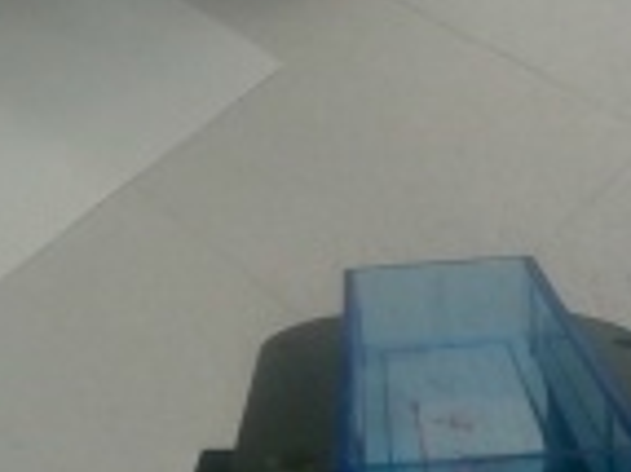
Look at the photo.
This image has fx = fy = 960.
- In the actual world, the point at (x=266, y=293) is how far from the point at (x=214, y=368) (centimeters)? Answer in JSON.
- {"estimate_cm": 2.2}
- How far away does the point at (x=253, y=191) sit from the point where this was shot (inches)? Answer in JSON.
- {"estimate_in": 9.7}
